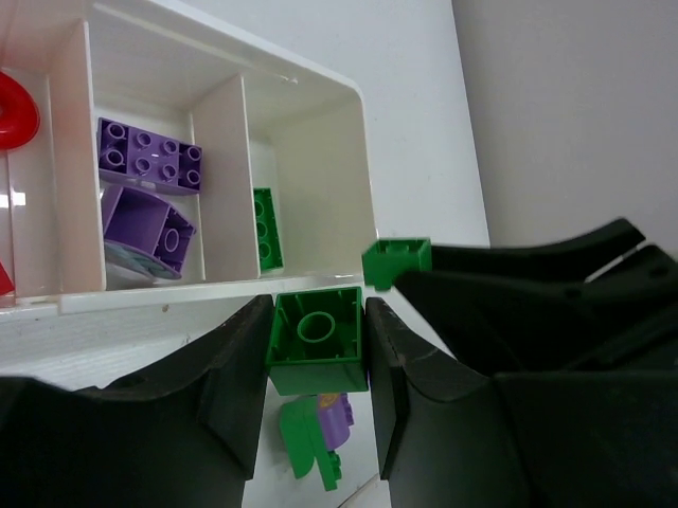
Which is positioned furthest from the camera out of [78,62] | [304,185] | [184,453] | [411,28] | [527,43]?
[527,43]

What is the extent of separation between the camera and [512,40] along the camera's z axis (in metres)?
0.676

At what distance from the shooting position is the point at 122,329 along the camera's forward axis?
9.74 inches

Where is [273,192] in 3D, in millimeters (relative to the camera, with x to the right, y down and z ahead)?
(-56, -56, 343)

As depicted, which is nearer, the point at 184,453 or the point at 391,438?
the point at 184,453

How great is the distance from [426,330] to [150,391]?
465 mm

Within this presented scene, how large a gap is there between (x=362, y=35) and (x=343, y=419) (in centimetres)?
41.2

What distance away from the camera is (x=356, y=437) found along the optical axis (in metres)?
0.394

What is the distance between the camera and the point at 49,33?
19.0cm

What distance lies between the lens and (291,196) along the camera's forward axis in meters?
0.338

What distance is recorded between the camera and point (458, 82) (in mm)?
669

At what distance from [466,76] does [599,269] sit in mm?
613

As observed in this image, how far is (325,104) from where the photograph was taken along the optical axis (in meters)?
0.303

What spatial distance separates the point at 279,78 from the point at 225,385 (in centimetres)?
23.0

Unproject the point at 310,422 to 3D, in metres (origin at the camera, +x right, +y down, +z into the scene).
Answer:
(-0.023, 0.120, 0.304)

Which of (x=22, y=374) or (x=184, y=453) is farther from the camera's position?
(x=22, y=374)

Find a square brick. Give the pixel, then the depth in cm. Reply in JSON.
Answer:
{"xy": [316, 342], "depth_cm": 13.3}

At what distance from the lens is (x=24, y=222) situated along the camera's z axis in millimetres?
214
